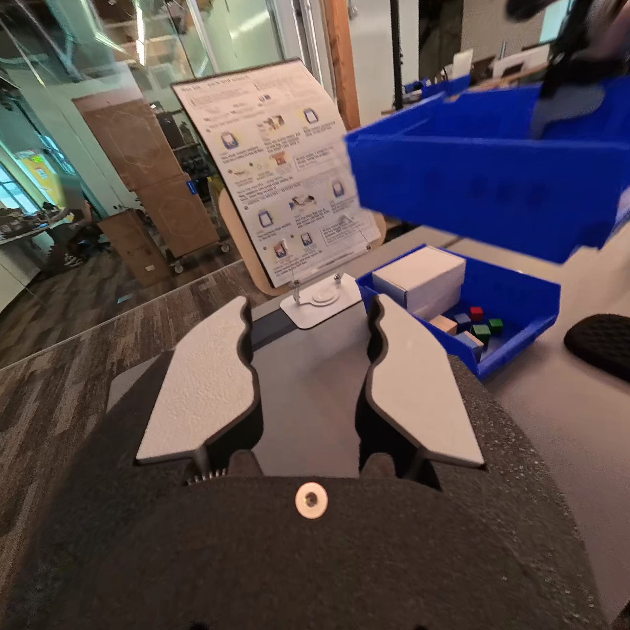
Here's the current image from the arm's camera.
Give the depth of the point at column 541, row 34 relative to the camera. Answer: 4760 mm
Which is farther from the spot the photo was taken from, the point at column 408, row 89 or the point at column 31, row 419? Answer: the point at column 408, row 89
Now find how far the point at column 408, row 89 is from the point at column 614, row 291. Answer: 3013 mm
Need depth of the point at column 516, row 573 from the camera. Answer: 41 mm
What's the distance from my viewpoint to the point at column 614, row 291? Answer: 521 mm
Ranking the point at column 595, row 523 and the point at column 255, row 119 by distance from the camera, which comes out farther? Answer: the point at column 255, row 119
